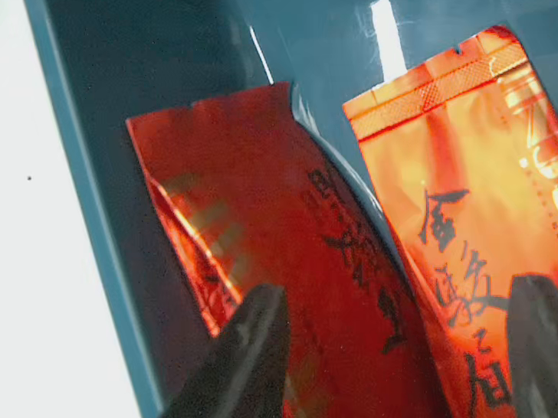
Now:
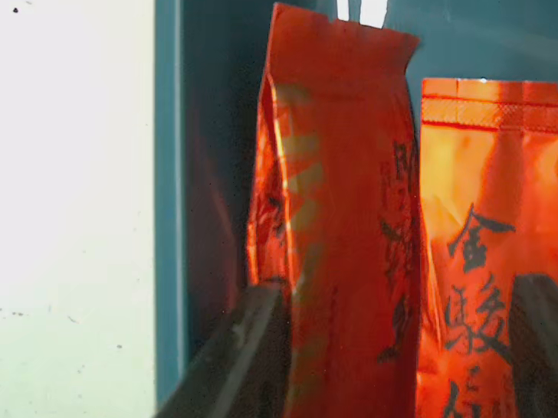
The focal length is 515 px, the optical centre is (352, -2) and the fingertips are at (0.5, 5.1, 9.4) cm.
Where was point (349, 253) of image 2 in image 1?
[302, 277]
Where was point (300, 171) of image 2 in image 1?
[218, 237]
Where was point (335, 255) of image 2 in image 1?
[288, 284]
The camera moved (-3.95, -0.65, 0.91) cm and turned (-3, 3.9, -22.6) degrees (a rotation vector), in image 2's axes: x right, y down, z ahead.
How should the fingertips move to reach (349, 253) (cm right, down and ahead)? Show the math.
In image 1: (302, 277)
Lens distortion: small
Without the rotation = (302, 277) rotated by (3, -3.9, 22.6) degrees = (171, 201)
Disparity in x = 171 - 349 = -178 px
Pixels from centre = 171 - 352 = -181 px
Depth = (focal length * move right - pixels from centre * move ahead) / disparity = (515 * (-3.95) - (-181) * 0.91) / (-178) = (-2034.25 - (-164.71)) / (-178) = -1869.54 / (-178) = 10.5 cm
Right of the camera ≈ -0.1 cm
Down from the camera ≈ 4.8 cm
Offset = (right, down, depth) - fingertips = (-0.1, 4.8, 10.5) - (0.5, 5.1, 9.4) = (-0.6, -0.3, 1.1) cm
Between the fingers? maybe
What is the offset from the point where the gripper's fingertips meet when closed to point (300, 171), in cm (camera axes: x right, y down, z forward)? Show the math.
In image 1: (218, 237)
Lens distortion: small
Without the rotation = (218, 237) rotated by (3, -3.9, 22.6) degrees = (106, 135)
Disparity in x = 106 - 300 = -194 px
Pixels from centre = 106 - 352 = -246 px
Depth = (focal length * move right - pixels from centre * move ahead) / disparity = (515 * (-3.95) - (-246) * 0.91) / (-194) = (-2034.25 - (-223.86)) / (-194) = -1810.39 / (-194) = 9.3 cm
Right of the camera ≈ -1.0 cm
Down from the camera ≈ 2.9 cm
Offset = (right, down, depth) - fingertips = (-1.0, 2.9, 9.3) - (0.5, 5.1, 9.4) = (-1.5, -2.2, -0.1) cm
Between the fingers? no
